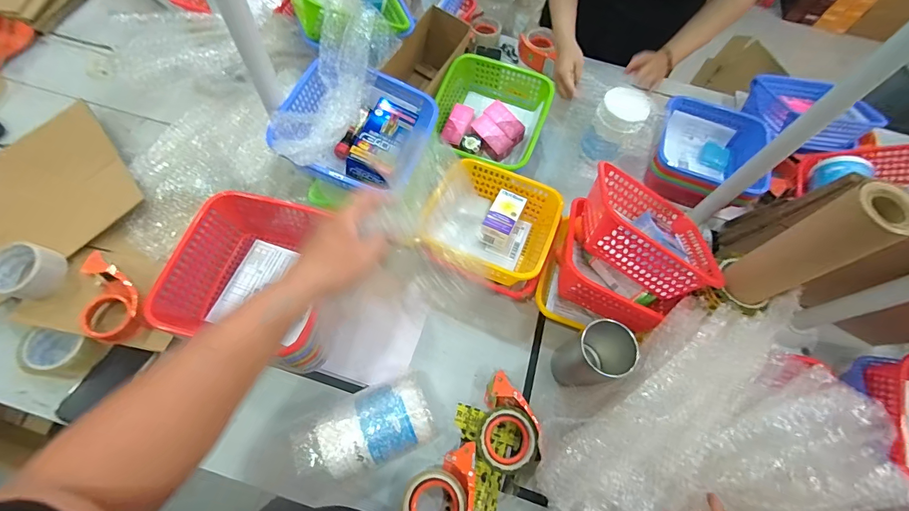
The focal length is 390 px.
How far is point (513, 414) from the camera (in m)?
0.626
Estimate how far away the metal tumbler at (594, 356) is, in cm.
66.2
